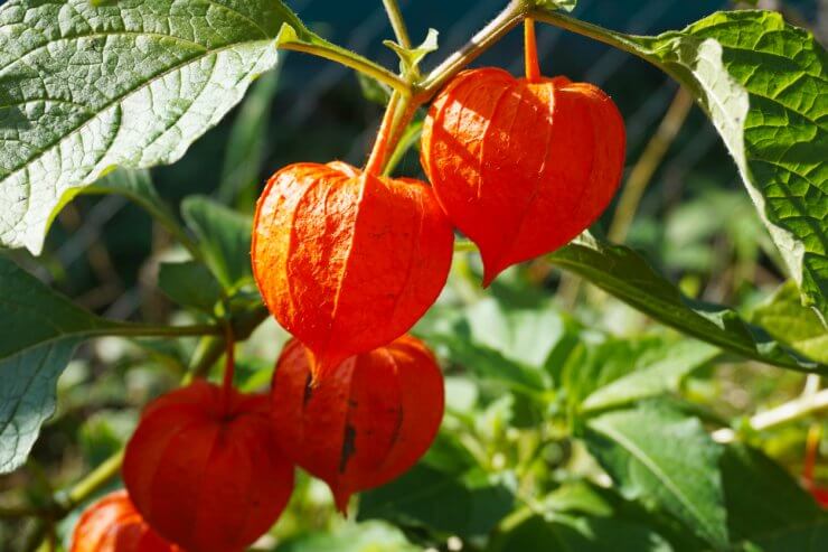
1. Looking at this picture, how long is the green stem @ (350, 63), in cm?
3.3 centimeters
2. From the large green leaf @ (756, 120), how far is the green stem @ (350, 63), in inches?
3.9 inches
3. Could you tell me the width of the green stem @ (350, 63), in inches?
0.1 inches
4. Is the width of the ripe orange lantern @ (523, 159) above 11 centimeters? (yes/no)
No
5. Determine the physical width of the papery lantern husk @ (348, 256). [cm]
4.6 centimeters
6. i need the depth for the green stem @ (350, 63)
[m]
0.409 meters
